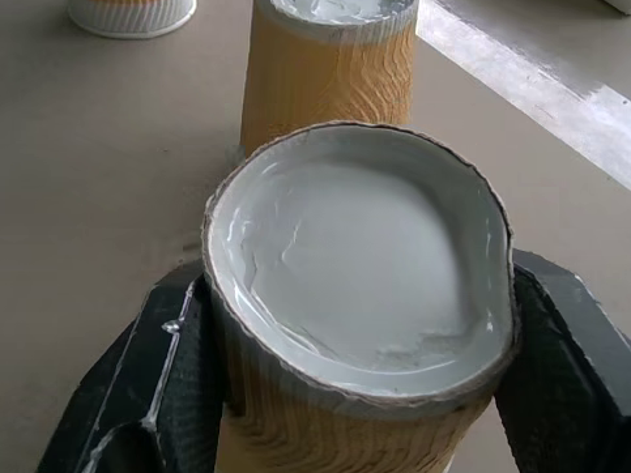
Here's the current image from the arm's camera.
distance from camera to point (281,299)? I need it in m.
0.081 m

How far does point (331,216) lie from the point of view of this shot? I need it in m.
0.092 m

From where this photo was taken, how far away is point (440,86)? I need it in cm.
26.6 cm

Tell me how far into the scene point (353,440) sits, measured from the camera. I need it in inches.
3.1 in

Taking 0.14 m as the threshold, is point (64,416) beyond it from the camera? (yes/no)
no

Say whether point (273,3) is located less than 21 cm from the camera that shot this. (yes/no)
yes

